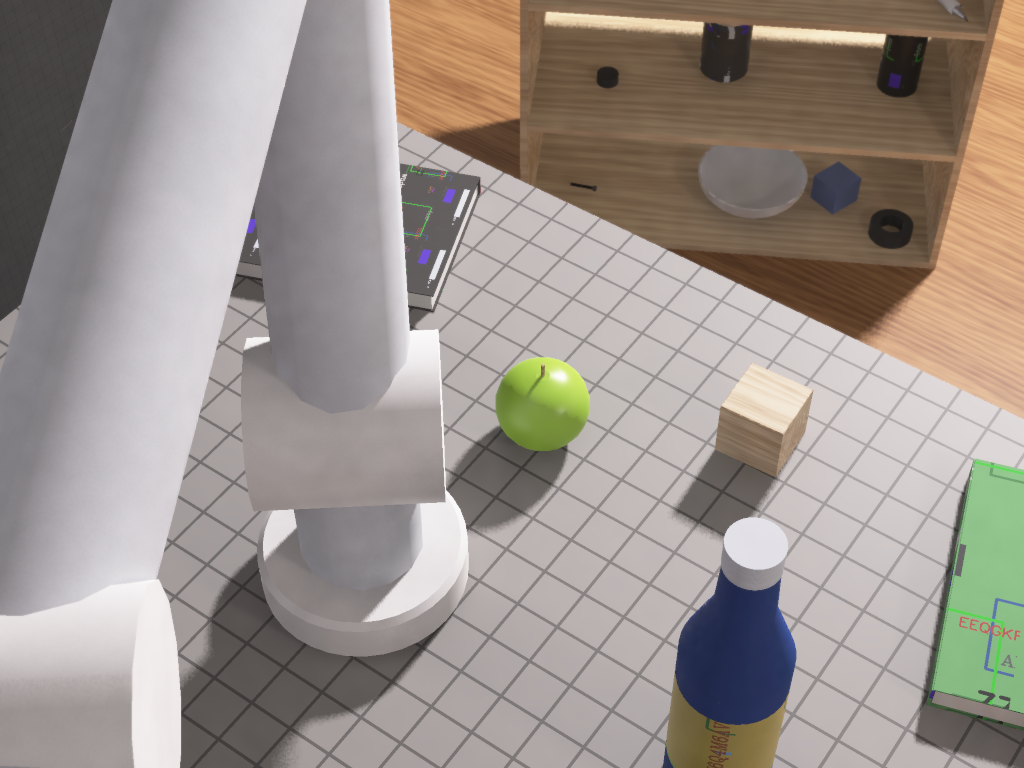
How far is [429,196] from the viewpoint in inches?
50.03

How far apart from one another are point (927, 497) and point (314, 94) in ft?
1.69

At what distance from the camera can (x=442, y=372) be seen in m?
1.18

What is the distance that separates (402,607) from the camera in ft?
3.32

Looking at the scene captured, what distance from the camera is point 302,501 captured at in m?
0.94

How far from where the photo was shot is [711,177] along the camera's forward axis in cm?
231.9

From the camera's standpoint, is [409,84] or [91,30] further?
[409,84]

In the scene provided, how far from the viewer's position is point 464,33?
8.423 ft

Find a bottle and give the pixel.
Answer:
(734, 660)

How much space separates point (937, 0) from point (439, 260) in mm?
1009

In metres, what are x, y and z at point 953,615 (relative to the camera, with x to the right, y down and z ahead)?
(0.265, 0.139, 1.025)

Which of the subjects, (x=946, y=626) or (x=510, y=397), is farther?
(x=510, y=397)

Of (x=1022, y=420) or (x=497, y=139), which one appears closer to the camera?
(x=1022, y=420)

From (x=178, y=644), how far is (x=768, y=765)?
1.189ft

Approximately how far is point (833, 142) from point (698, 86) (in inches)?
7.58

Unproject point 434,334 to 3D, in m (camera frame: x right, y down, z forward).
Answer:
(-0.043, -0.027, 0.945)

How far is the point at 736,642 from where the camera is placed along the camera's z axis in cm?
83.3

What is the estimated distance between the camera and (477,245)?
4.135ft
